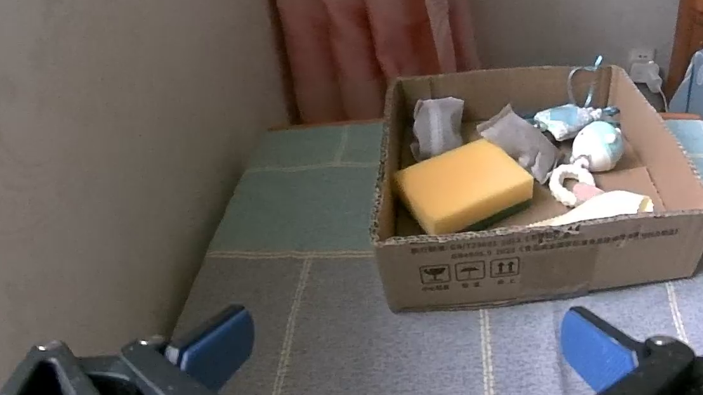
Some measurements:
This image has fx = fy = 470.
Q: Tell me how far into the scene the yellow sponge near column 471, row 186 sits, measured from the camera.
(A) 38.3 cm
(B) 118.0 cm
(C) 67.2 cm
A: A
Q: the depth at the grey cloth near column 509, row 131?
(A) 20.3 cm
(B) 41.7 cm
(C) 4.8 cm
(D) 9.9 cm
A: B
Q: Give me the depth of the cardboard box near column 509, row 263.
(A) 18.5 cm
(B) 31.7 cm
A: B
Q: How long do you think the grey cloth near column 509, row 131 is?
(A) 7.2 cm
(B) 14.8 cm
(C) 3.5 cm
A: A
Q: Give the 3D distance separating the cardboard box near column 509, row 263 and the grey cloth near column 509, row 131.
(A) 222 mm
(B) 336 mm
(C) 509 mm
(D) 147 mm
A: D
